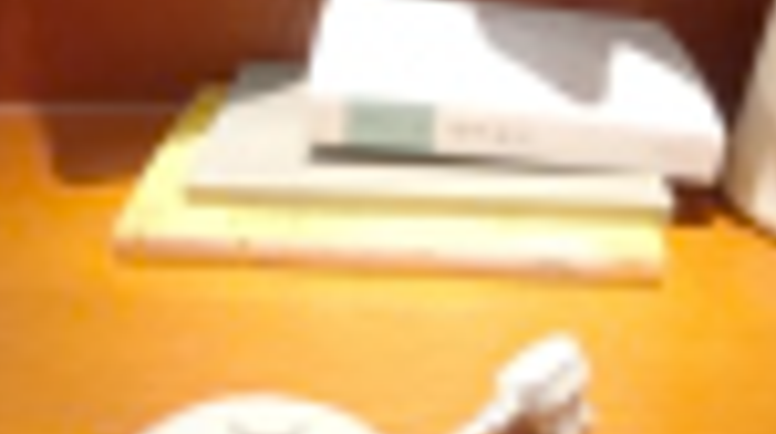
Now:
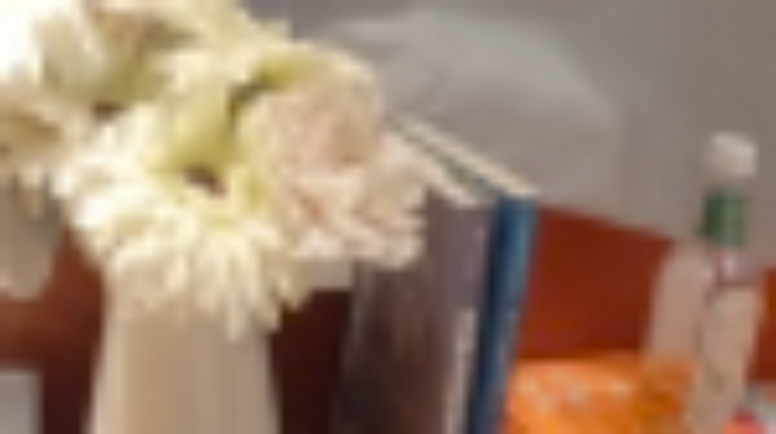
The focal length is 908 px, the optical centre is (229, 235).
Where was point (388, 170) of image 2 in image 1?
out of view
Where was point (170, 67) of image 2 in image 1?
out of view
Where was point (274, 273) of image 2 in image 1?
out of view
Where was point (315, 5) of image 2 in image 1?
out of view
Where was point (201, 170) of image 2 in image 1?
out of view
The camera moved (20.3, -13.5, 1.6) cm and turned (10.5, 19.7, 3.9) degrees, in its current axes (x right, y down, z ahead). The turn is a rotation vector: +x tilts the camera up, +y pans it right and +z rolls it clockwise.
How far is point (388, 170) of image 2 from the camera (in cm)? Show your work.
In image 1: out of view, so can't triangulate
Depth by eye ≈ 37.1 cm
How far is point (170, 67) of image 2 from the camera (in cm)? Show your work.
In image 1: out of view, so can't triangulate
Depth by eye ≈ 37.3 cm
